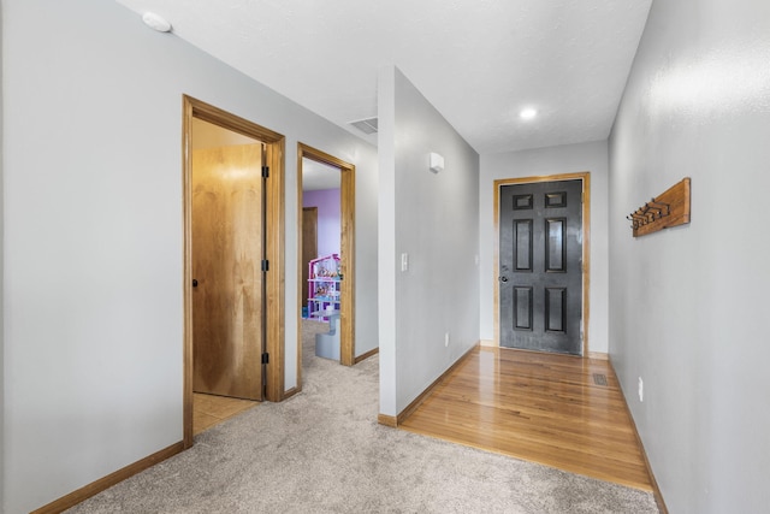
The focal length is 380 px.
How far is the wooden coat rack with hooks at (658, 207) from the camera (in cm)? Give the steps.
Edges: (632, 234), (690, 197)
Actual size ≈ 28.1 cm
Size in pixels = √((690 − 632)² + (234 − 197)²) = 69 px
Distance = focal length × actual size / size in pixels = 380 × 28.1 / 69 = 154.8 cm
